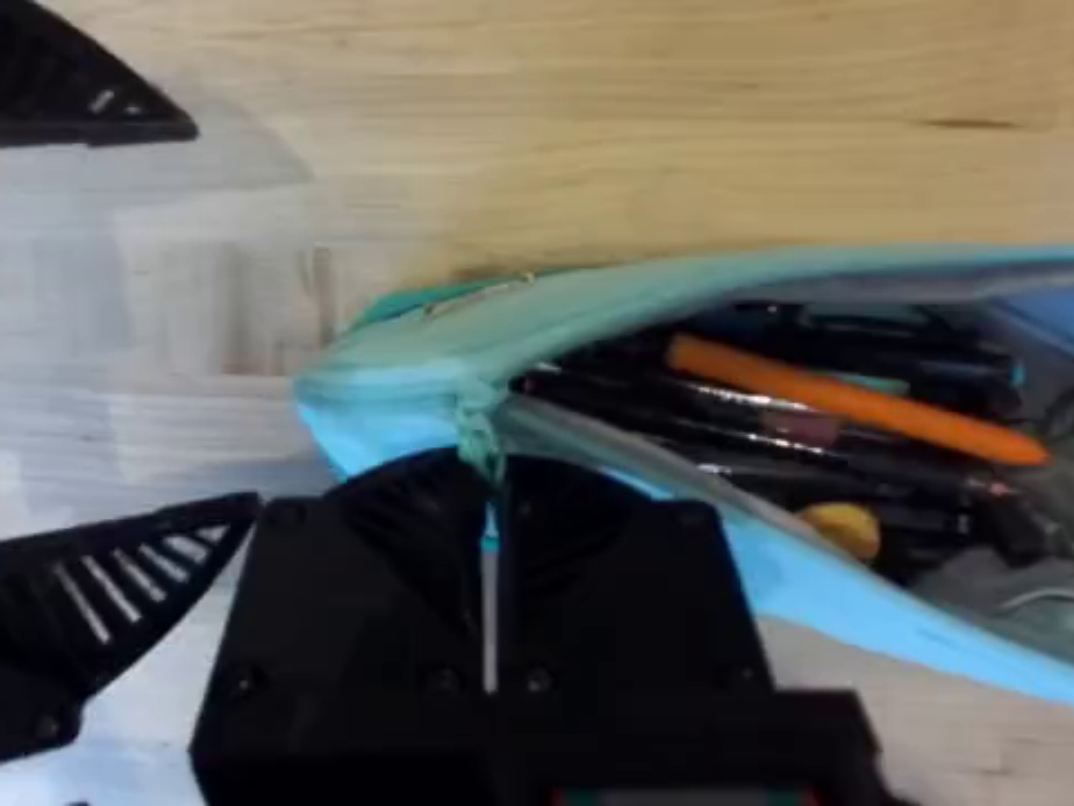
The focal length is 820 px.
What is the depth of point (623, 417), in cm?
23.8
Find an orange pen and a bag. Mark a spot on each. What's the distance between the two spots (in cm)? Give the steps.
Orange pen: at (855, 397), depth: about 23.0 cm
Bag: at (766, 448), depth: about 23.7 cm
Difference across the image: about 2.7 cm
Depth difference = 23.7 - 23.0 = 0.7 cm
Total distance = sqrt(difference across the image^2 + depth difference^2) = sqrt(2.7^2 + 0.7^2) = 2.8 cm
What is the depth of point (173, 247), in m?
0.293
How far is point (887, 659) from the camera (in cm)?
27.3
